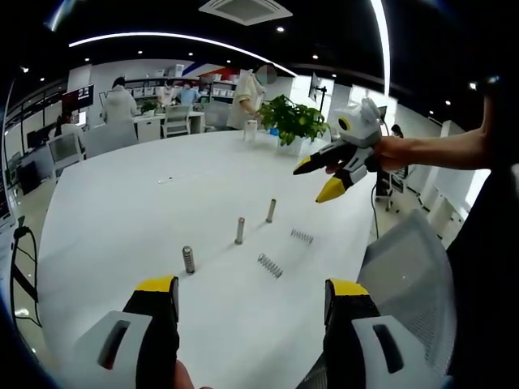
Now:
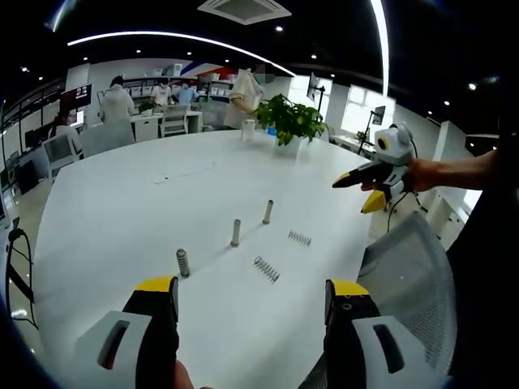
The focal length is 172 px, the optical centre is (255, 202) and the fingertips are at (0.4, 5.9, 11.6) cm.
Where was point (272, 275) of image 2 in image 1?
[275, 271]
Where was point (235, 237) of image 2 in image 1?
[239, 234]
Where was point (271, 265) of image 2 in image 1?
[274, 262]
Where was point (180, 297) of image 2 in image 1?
[181, 296]
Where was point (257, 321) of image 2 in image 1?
[260, 317]
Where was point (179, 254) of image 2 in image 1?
[185, 251]
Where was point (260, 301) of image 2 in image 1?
[264, 298]
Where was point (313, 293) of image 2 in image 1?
[315, 291]
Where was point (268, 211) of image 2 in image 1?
[271, 209]
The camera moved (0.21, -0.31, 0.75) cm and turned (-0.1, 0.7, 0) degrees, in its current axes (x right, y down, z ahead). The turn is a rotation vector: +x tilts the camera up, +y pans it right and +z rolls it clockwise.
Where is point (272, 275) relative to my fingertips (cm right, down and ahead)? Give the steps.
Same point in image 1: (275, 271)
Lens distortion: small
Corrected for the turn = (275, 271) rotated by (0.1, -0.7, 0) degrees = (273, 271)
Shift in y = 271 - 275 = -4 px, too small to triangulate
Estimated depth ≈ 27.8 cm
Right of the camera ≈ 2.9 cm
Down from the camera ≈ 12.7 cm
Offset = (right, down, depth) - fingertips = (2.9, 12.7, 27.8) - (0.4, 5.9, 11.6) = (2.5, 6.8, 16.2) cm
Between the fingers? no
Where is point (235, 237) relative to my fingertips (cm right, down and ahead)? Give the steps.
Same point in image 1: (239, 234)
Lens distortion: small
Corrected for the turn = (239, 234) rotated by (0.1, -0.7, 0) degrees = (237, 234)
Shift in y = 234 - 237 = -3 px, too small to triangulate
Estimated depth ≈ 31.0 cm
Right of the camera = (x - centre x) * depth / focal length = (235 - 255) * 31.0 / 172 = -3.6 cm
Down from the camera = (y - centre y) * depth / focal length = (237 - 202) * 31.0 / 172 = 6.3 cm
Offset = (right, down, depth) - fingertips = (-3.6, 6.3, 31.0) - (0.4, 5.9, 11.6) = (-4.0, 0.4, 19.4) cm
Between the fingers? no
